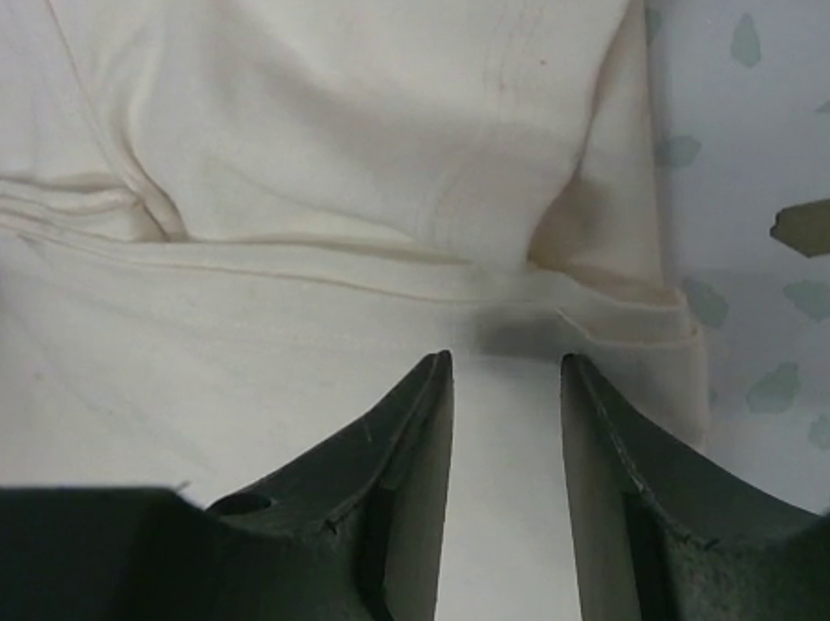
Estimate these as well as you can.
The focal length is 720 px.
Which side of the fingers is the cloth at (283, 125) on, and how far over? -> 4.8 cm to the left
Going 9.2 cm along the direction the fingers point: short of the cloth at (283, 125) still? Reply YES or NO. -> NO
